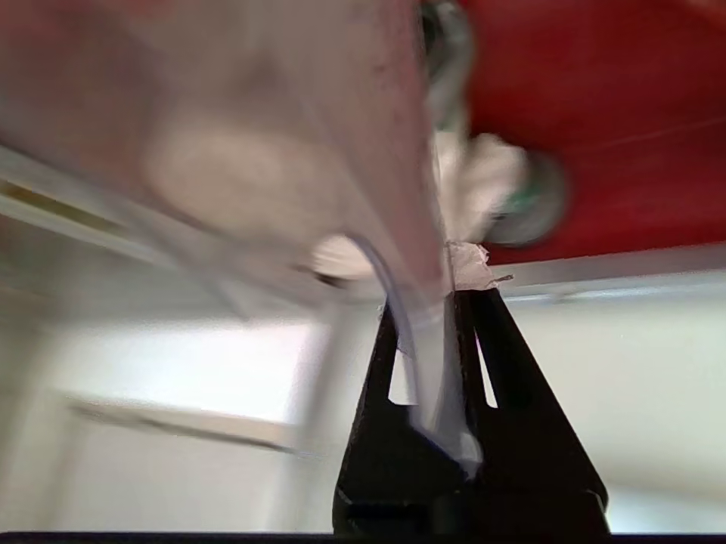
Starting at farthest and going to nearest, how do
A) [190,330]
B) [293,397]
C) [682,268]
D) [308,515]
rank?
[190,330] → [293,397] → [308,515] → [682,268]

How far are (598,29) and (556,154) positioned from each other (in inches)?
6.13

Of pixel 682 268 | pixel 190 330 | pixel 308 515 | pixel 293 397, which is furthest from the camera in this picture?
pixel 190 330

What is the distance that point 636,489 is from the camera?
350 mm

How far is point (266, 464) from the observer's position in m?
0.735

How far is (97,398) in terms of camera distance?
1.049 metres

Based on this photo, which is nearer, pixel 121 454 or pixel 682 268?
pixel 682 268

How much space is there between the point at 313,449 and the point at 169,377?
1.621 feet

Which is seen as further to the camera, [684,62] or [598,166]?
[598,166]

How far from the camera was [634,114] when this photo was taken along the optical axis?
41.8 centimetres

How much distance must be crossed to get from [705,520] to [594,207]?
0.898 ft

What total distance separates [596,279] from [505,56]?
0.190m

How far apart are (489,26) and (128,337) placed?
93.3 centimetres

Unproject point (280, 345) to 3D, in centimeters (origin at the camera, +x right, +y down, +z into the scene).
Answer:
(-11.7, 10.6, 71.4)

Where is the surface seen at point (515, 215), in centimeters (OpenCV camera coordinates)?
(14.7, -5.5, 46.4)

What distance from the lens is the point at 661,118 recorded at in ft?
1.364

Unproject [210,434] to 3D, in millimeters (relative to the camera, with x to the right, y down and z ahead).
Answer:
(-256, 275, 841)

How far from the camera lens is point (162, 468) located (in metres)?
0.905

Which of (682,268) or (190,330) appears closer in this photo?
(682,268)

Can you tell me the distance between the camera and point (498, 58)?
375mm

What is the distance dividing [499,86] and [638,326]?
227 millimetres

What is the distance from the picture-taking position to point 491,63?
38.1 cm

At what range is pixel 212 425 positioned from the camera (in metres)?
0.835
